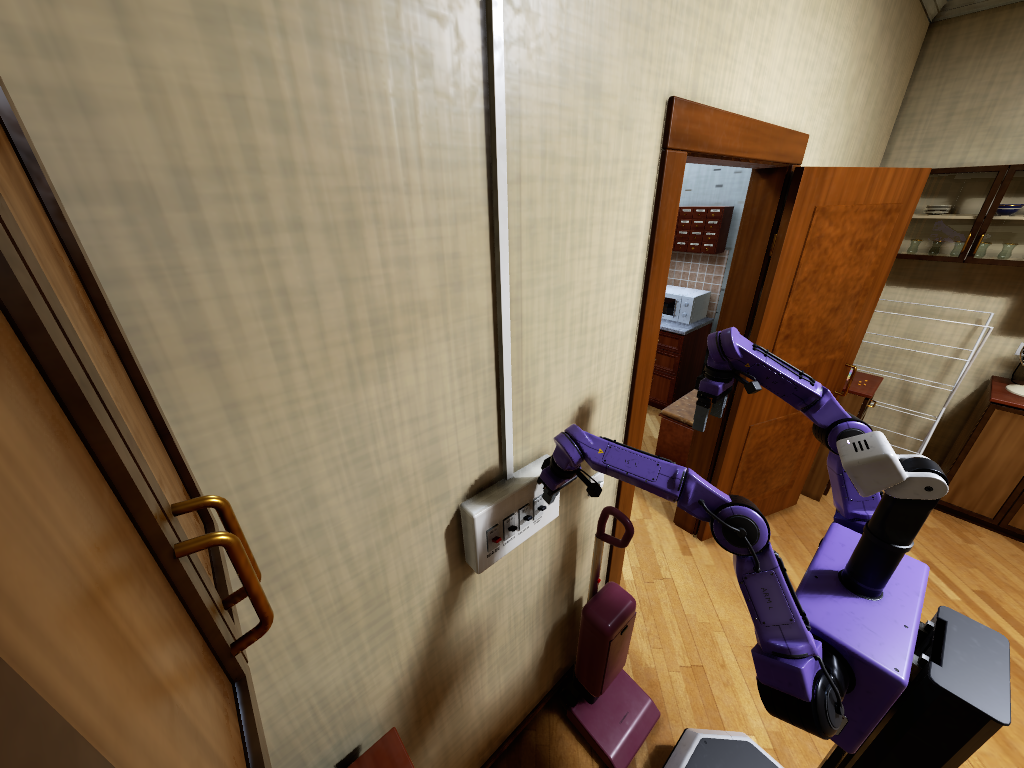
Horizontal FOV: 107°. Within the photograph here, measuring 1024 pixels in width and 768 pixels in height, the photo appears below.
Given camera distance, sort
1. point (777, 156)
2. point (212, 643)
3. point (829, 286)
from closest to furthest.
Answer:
point (212, 643), point (777, 156), point (829, 286)

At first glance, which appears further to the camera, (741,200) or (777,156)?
(741,200)

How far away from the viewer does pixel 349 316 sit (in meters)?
0.60

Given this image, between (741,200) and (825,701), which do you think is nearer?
(825,701)

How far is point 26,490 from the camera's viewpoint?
0.14 m

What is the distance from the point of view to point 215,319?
489 mm

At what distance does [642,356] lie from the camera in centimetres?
123.4

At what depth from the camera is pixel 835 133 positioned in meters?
1.83

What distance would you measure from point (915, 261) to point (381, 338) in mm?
3740

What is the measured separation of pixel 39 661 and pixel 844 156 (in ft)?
9.94

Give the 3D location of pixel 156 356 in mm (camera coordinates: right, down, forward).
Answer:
(-434, -34, 463)

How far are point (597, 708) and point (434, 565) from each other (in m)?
1.25

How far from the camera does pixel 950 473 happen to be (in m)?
2.51

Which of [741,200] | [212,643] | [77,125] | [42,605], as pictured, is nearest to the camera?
[42,605]

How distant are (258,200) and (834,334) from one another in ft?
8.45

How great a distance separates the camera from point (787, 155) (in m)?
1.49

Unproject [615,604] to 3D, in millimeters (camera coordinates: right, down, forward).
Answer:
(379, 807, 1388)

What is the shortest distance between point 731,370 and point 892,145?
10.097ft

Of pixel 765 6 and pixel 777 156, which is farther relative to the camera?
pixel 777 156

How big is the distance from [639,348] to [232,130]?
1.08 m

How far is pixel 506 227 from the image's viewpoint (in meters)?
0.72

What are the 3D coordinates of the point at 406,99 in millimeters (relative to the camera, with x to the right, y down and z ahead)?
(-154, -415, 554)

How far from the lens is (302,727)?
806 mm
